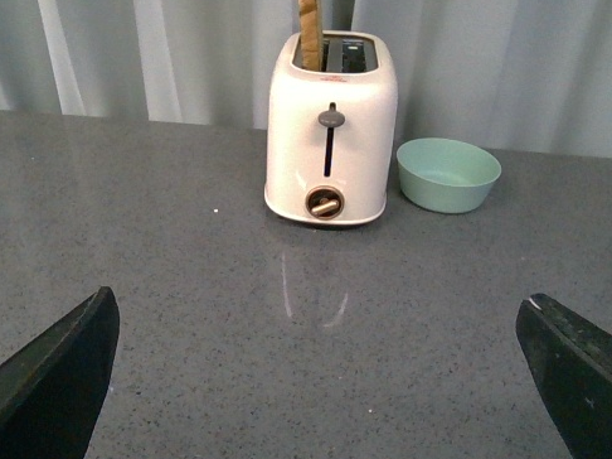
Is the fingertip distance to the toaster shorter than 47 cm? (Y/N) -> Y
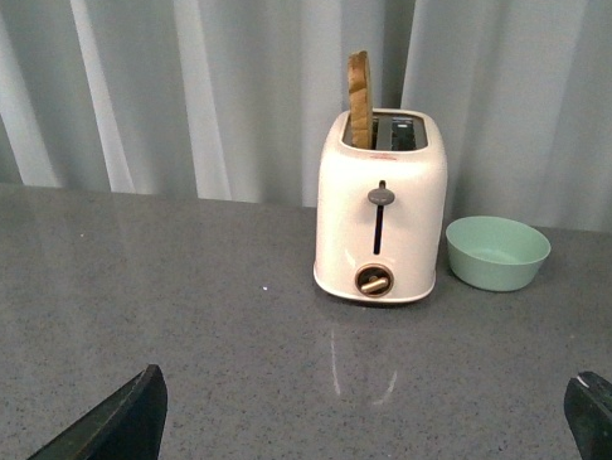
Is the fingertip distance to the toaster shorter than 28 cm? (Y/N) -> N
